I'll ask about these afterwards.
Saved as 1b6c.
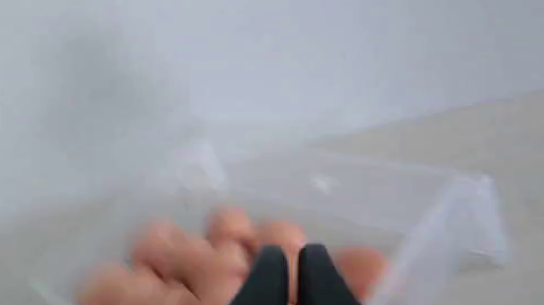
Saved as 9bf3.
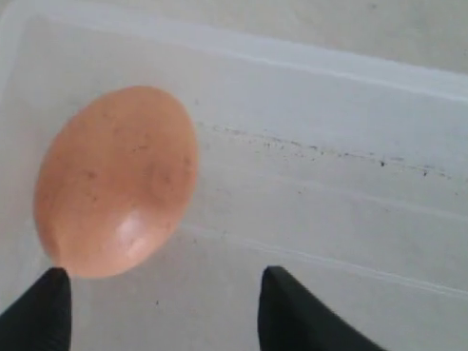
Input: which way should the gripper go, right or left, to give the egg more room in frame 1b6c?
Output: left
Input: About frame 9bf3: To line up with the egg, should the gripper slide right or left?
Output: left
